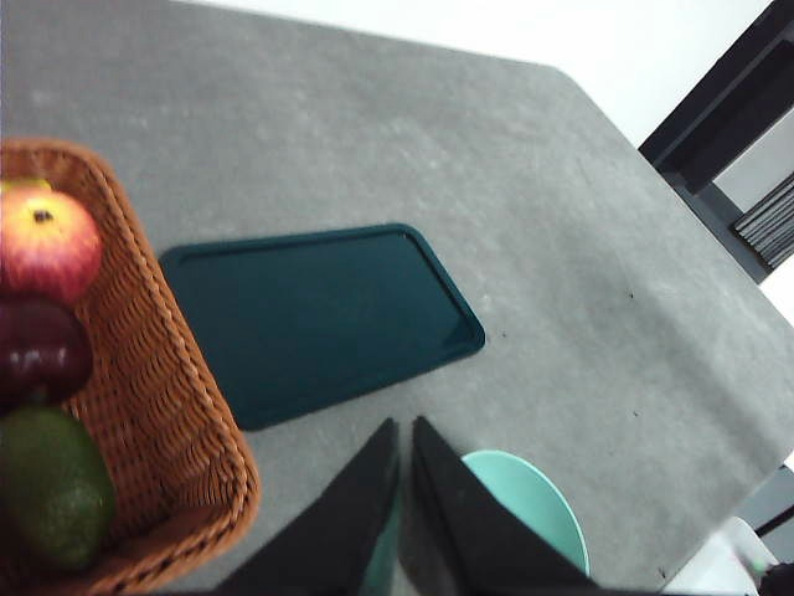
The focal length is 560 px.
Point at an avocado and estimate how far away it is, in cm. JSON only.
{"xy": [56, 487], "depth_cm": 26.3}
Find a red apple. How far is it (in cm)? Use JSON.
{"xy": [51, 242], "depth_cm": 31.9}
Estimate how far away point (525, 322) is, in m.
0.600
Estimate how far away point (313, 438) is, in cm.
40.5
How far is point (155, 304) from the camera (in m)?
0.343
